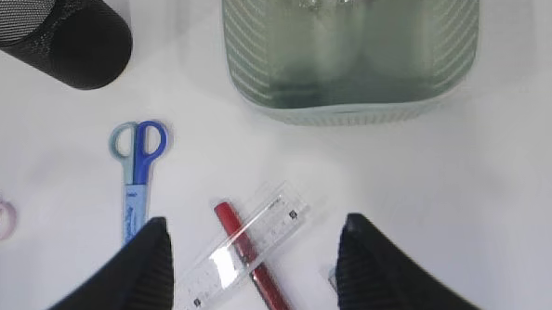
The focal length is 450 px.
Should the jaws be shifted right to match up with the red glue pen at pixel column 269, row 300? -> yes
Can you tell me the distance from the gripper's fingers to the ruler at pixel column 237, row 266? Use m. -> ~0.229 m
Given the gripper's current pointing direction, how far ahead of the fingertips is the red glue pen at pixel column 269, row 300? Use m. -> ~0.148 m
